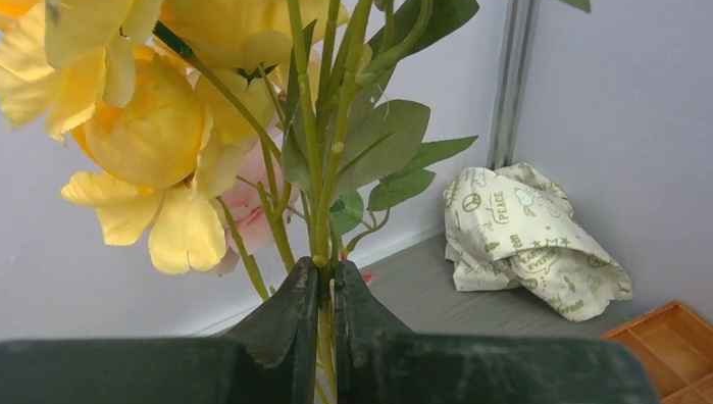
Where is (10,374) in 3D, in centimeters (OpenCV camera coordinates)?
(-2.5, 1.3, 3.0)

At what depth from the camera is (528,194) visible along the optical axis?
2.077ft

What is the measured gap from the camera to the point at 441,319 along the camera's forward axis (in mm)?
642

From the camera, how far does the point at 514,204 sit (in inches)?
24.52

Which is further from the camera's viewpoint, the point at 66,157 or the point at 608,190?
the point at 608,190

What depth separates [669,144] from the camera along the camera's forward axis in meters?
0.526

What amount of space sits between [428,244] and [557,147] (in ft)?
0.818

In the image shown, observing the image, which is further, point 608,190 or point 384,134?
point 608,190

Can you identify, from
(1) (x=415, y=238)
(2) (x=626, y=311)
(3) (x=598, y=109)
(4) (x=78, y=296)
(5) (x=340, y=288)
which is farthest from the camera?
(1) (x=415, y=238)

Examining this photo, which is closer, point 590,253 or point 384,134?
point 384,134

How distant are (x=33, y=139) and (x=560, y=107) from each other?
2.166ft

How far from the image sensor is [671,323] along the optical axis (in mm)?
575

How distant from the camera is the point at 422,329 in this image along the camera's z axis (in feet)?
2.076

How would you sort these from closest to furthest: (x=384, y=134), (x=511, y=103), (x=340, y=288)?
(x=340, y=288) < (x=384, y=134) < (x=511, y=103)

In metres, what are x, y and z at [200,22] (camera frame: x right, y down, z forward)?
(-0.044, -0.050, 0.122)

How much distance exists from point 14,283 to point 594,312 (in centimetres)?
74.7

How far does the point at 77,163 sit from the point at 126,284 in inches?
7.27

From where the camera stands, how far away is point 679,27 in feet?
1.560

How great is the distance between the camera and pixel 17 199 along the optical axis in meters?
0.452

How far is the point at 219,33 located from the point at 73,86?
41mm

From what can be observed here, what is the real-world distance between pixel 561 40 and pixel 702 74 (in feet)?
0.584

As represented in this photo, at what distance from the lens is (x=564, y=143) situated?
2.169 ft

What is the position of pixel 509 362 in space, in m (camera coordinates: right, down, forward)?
(0.011, 0.012, 0.033)
